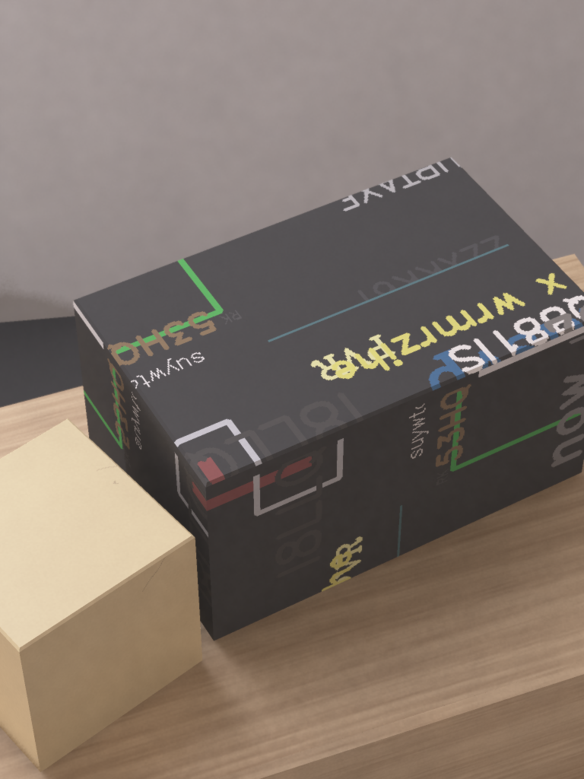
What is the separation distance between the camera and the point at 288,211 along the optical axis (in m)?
1.040

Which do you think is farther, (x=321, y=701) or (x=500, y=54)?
(x=500, y=54)

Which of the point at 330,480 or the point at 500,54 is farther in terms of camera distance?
the point at 500,54

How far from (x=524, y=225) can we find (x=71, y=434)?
592 millimetres

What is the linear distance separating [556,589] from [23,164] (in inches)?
20.60

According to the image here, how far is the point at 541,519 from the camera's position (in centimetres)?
56.9

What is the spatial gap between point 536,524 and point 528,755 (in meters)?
0.068

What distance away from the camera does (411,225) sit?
0.558m

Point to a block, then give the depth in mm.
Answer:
(86, 594), 481 mm

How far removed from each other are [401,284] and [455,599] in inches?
3.61

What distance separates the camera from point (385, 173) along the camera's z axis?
103.0 centimetres

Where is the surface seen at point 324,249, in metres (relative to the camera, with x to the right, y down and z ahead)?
(0.009, -0.040, 0.551)

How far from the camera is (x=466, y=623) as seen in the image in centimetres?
54.3

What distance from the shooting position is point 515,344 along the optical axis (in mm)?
524

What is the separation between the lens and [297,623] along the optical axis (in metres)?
0.543

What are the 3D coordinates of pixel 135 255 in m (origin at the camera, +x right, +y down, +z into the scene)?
(-0.086, -0.073, 1.050)

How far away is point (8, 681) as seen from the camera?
1.607 ft

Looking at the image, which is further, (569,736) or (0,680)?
(569,736)
